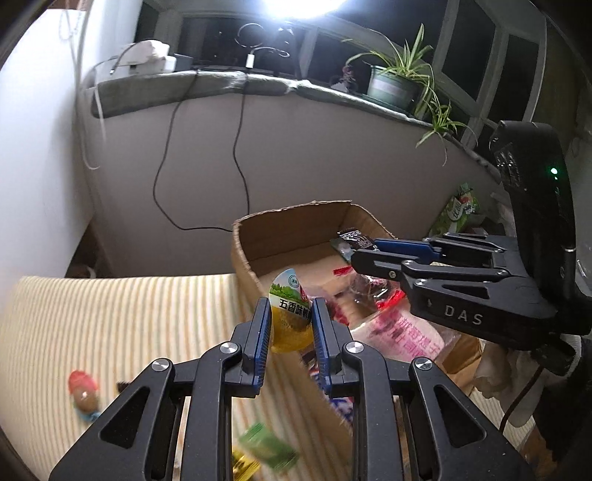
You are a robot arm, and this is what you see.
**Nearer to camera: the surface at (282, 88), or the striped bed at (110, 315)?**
the striped bed at (110, 315)

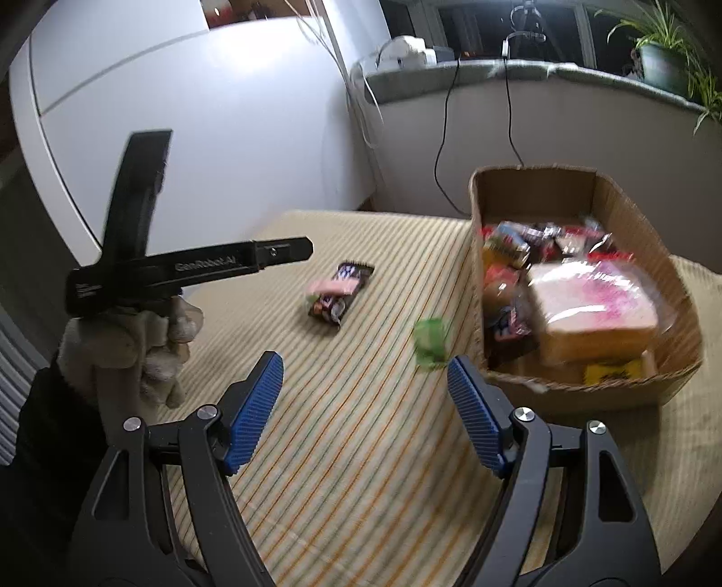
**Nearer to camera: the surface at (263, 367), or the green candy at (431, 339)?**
the surface at (263, 367)

